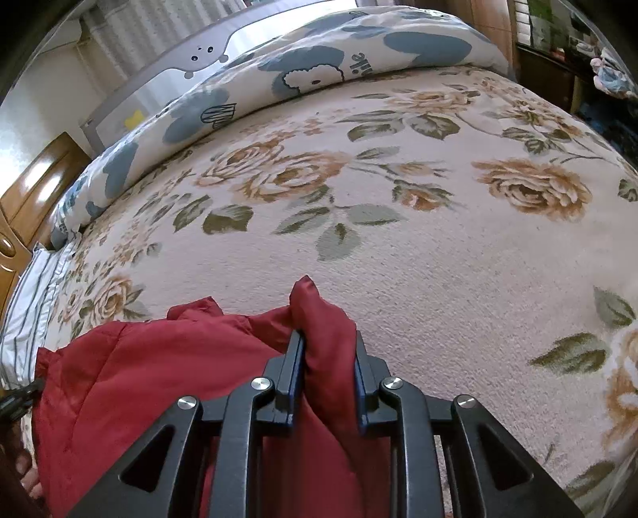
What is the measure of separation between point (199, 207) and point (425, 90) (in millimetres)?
506

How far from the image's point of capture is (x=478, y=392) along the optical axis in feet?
0.39

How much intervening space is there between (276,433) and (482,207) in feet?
0.81

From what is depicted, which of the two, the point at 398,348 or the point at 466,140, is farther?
the point at 466,140

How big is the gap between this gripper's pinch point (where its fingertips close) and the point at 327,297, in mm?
70

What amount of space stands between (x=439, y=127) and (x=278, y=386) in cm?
38.8

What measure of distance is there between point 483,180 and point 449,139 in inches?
3.98

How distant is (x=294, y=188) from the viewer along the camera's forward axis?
291 mm

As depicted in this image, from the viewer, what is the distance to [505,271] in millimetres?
158

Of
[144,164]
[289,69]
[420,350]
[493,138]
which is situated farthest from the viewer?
[144,164]

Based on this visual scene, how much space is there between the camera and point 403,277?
0.19 metres

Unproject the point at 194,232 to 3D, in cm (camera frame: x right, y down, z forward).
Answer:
(-18.0, -5.7, 30.7)

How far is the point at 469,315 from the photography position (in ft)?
0.49

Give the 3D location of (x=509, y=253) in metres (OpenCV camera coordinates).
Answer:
(0.158, -0.017, 0.165)

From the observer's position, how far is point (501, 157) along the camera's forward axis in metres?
0.23

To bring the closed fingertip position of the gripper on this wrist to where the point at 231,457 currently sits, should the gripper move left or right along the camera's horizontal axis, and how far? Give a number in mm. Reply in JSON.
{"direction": "left", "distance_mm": 24}

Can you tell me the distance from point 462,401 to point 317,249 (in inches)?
7.25

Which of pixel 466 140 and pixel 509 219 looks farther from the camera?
pixel 466 140

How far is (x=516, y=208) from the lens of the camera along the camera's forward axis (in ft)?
0.61

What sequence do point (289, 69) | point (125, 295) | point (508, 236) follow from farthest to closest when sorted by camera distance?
point (289, 69), point (125, 295), point (508, 236)

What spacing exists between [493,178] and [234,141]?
1.634ft

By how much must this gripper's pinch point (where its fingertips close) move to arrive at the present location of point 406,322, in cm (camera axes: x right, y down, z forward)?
(5.7, -0.2, 3.6)

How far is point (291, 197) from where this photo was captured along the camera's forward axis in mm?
282

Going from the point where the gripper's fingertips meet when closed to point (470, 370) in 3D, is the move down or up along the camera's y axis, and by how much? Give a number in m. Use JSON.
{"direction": "down", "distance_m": 0.027}

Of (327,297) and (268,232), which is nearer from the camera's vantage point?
(327,297)

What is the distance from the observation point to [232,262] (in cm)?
25.2

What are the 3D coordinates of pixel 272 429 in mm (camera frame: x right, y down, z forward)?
(-16, 48, 63)
